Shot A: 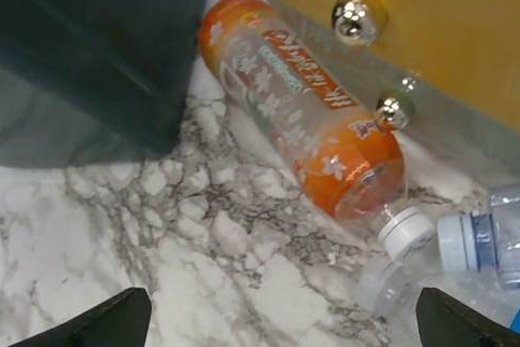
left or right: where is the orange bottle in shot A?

right

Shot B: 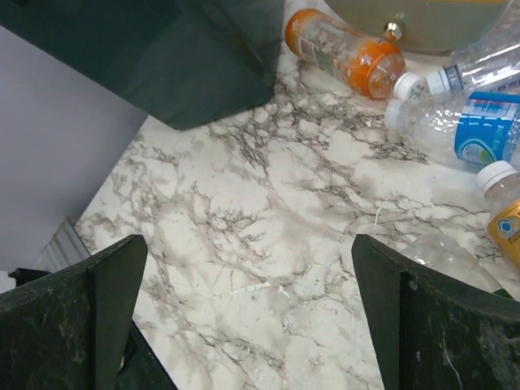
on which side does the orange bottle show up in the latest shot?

right

